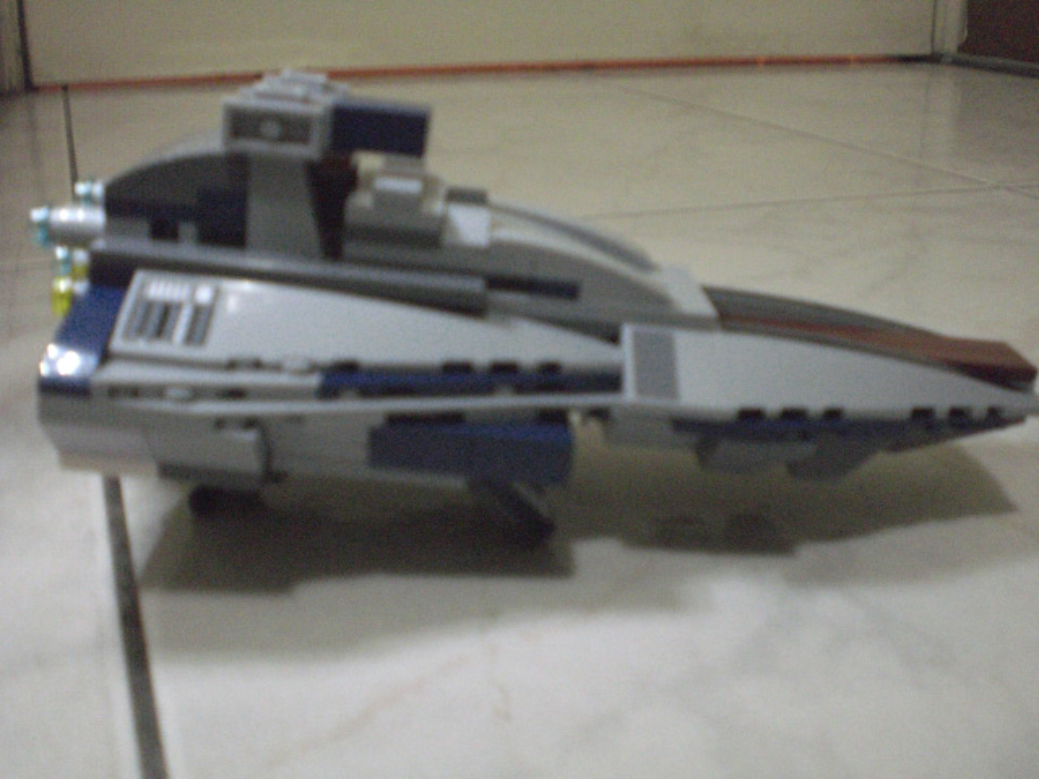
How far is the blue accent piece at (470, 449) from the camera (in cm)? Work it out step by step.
Edge pixels: (368, 444), (572, 456)
Real size: about 3.3 cm
Size in the image = sqrt((572 - 368)^2 + (456 - 444)^2) = 204 px
Focal length: about 1140 px
Depth = focal length * real size / size in the image = 1140 * 3.3 / 204 = 18.4 cm
